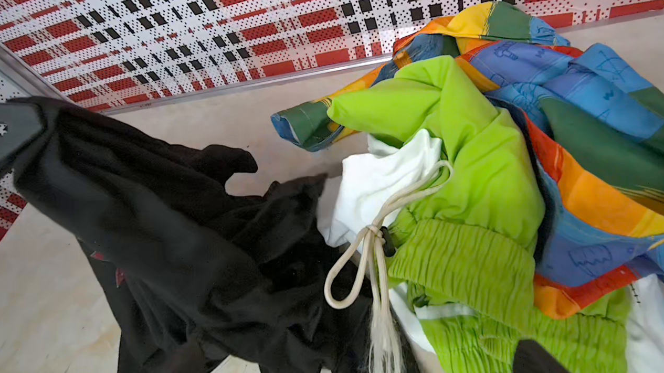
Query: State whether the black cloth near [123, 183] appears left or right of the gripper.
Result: left
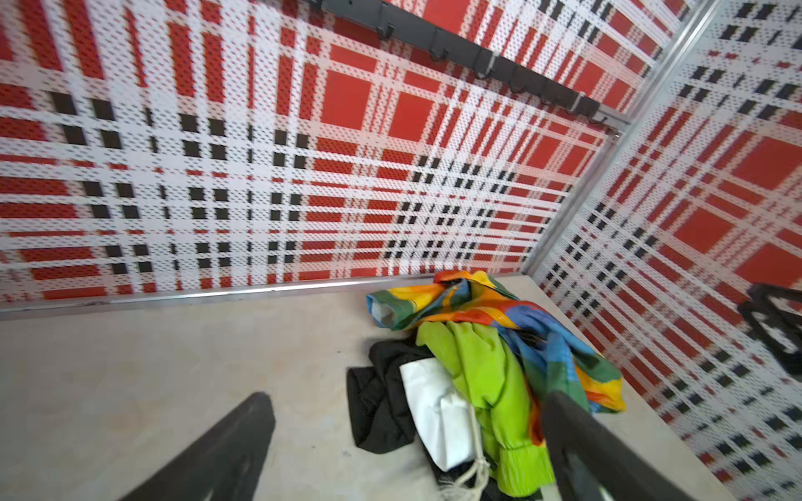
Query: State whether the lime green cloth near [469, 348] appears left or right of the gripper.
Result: right
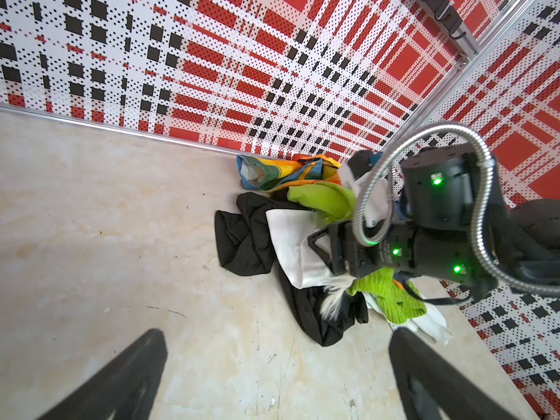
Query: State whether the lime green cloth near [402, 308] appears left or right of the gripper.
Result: right
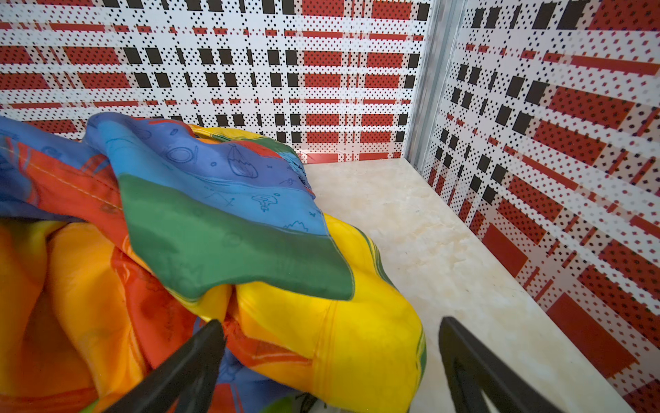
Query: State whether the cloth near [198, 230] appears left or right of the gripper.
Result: left
